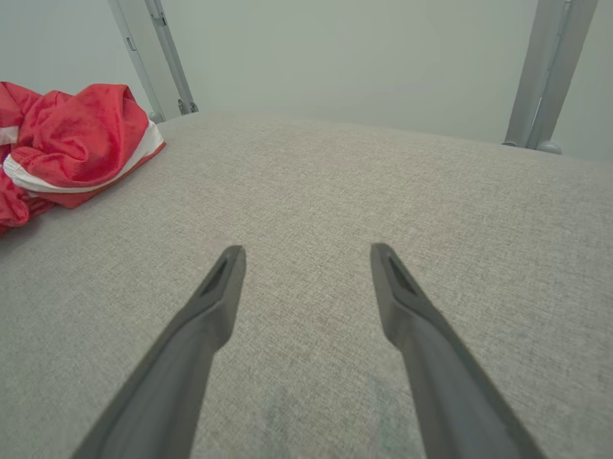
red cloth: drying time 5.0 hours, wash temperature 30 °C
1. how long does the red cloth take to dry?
the red cloth takes 5.0 hours to dry.
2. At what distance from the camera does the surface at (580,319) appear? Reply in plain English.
Along the camera's viewing axis, the surface at (580,319) is 15.7 cm out.
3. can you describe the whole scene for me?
a two-fingered gripper reaches out over a mostly empty, speckled grey-beige surface. a crumpled red cloth with white trim lies at the left edge. behind the surface there's a pale wall or panel with grey metal posts.
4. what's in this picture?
a gripper's two dark fingers over a speckled surface, with a bunched-up red and white cloth off to the left and pale panels behind.
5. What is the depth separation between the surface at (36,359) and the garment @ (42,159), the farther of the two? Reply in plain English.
The garment @ (42,159) is farther from the camera than the surface at (36,359) by 9.3 cm.
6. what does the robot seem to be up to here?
probably handling or folding cloth
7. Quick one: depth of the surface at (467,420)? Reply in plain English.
Looking through the camera, the surface at (467,420) is about 5.7 cm away.
